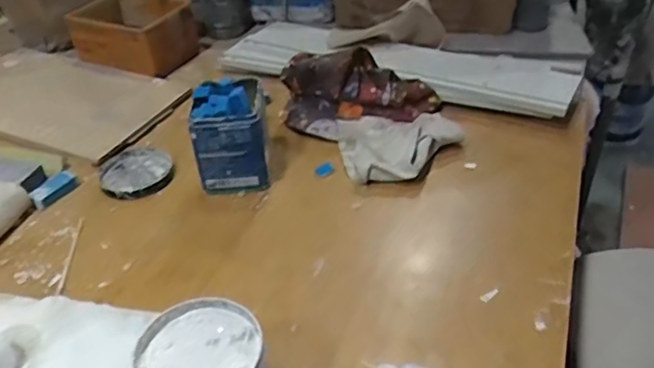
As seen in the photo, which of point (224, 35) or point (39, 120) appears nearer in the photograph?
point (39, 120)

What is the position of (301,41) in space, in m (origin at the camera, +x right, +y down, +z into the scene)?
(-0.045, -0.251, 1.045)

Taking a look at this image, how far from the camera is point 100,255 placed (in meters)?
0.689

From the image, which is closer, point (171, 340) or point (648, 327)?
point (171, 340)

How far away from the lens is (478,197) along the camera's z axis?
0.727 m

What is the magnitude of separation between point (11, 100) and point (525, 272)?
2.593ft

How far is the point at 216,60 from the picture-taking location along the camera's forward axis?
105.1cm

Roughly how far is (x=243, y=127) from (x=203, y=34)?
1.618 feet

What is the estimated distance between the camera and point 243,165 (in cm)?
74.2

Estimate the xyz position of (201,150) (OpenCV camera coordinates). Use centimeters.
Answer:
(-15.3, -4.1, 72.5)

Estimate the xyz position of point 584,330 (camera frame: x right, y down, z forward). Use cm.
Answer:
(41.2, 23.5, 94.9)

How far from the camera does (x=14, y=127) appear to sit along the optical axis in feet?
2.926

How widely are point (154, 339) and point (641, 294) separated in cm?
71.3

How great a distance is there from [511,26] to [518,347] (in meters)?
0.701

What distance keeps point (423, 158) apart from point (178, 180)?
12.62 inches

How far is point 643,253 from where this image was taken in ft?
2.772

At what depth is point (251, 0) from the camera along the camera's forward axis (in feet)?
3.779

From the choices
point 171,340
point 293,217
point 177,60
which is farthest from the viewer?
point 177,60

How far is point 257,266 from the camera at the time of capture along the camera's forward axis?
0.658m

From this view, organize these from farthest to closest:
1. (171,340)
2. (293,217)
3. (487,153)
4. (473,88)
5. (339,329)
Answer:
1. (473,88)
2. (487,153)
3. (293,217)
4. (339,329)
5. (171,340)

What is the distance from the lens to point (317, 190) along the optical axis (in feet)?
2.481

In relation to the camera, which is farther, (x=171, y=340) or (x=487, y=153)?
(x=487, y=153)

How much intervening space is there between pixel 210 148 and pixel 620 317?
657 mm
